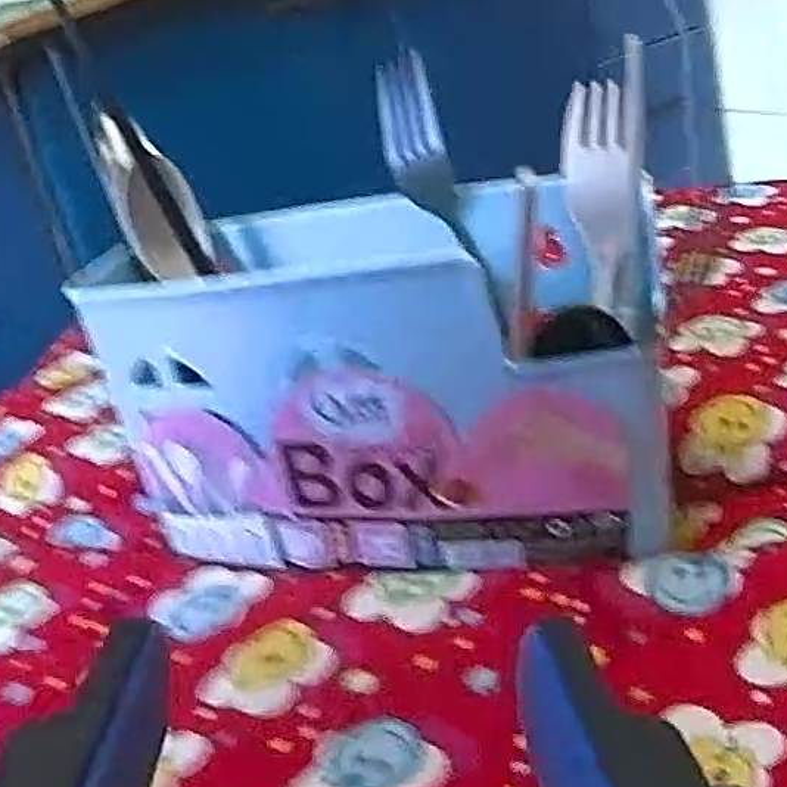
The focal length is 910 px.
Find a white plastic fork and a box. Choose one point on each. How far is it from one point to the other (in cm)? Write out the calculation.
White plastic fork: pixel (602, 173), depth ≈ 27.2 cm
Box: pixel (323, 406), depth ≈ 27.7 cm
Offset across the image ≈ 11.5 cm
Depth offset = 27.7 - 27.2 = 0.5 cm
Total distance = √(offset across the image² + depth offset²) = √(11.5² + 0.5²) = 11.5 cm
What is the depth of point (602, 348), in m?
0.246
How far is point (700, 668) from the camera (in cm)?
22.4
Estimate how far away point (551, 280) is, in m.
0.300
